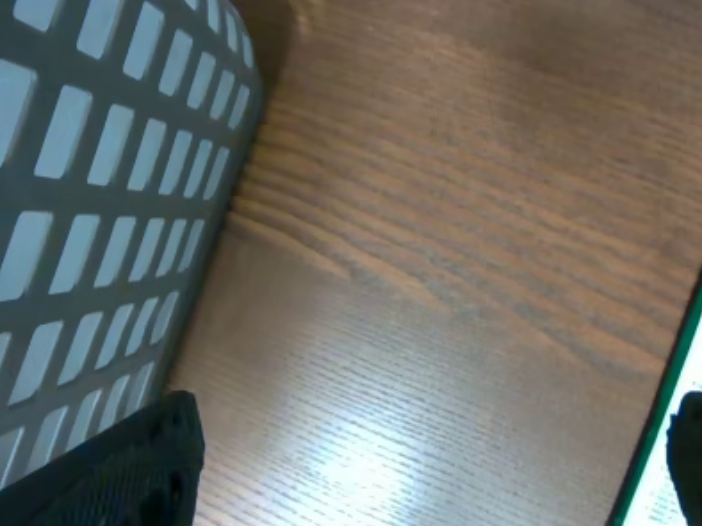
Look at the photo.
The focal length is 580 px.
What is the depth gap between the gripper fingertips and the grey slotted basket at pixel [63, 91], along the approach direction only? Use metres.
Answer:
Estimated 0.084 m.
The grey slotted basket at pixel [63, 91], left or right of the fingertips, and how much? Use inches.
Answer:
Approximately 3.9 in left.
